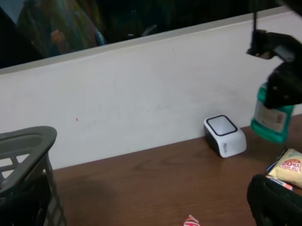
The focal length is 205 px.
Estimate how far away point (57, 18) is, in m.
0.655
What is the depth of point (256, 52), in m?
0.343
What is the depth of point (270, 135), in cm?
40.2
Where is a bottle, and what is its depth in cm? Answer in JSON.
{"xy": [272, 116], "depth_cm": 38.0}
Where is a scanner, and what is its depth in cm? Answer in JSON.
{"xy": [225, 135], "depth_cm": 58.7}
